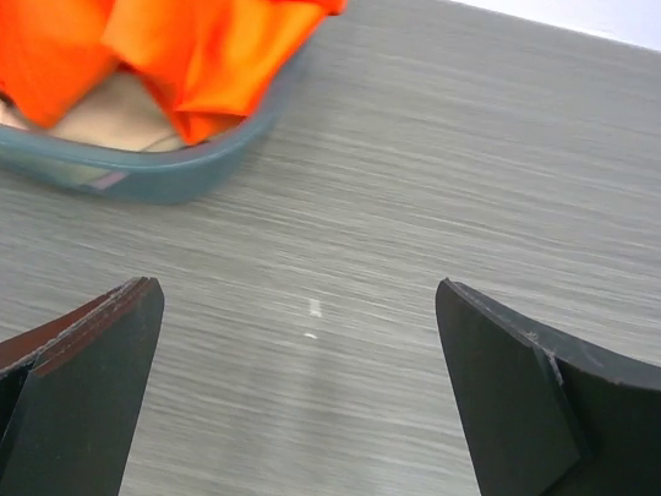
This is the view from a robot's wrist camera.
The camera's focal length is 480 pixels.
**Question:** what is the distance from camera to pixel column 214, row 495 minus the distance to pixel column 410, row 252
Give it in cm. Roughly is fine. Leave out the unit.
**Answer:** -9

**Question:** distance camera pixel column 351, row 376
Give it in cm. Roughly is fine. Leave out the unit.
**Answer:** 27

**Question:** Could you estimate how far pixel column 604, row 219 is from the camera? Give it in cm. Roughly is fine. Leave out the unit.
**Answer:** 36

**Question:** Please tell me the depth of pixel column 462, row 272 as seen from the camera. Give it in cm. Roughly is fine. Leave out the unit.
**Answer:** 32

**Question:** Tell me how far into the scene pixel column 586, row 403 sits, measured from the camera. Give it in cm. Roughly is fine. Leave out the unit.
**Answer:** 7

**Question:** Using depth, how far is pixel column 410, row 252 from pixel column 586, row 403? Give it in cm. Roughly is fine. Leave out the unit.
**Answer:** 25

